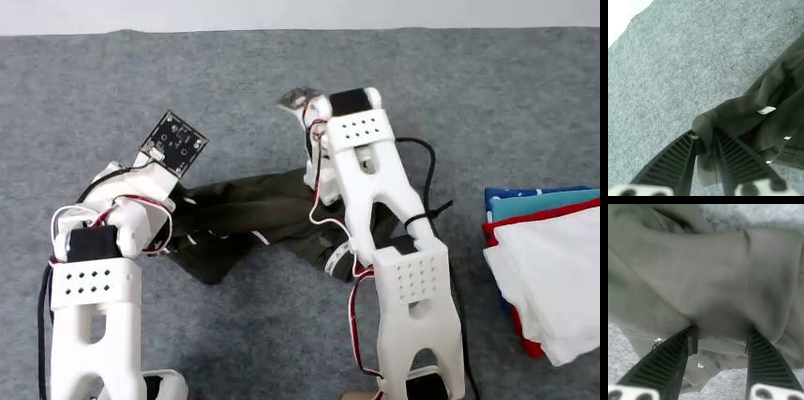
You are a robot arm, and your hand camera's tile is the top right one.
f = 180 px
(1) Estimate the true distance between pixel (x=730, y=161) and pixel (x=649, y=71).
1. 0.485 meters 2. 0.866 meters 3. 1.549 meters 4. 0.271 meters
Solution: 4. 0.271 meters
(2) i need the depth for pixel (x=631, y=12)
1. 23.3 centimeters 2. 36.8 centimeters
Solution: 2. 36.8 centimeters
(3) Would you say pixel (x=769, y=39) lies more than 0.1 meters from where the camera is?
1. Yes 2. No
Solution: 1. Yes
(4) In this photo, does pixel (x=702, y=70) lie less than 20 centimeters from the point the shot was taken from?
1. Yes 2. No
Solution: 2. No
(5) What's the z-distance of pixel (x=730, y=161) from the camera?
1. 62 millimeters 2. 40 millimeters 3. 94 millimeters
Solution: 3. 94 millimeters
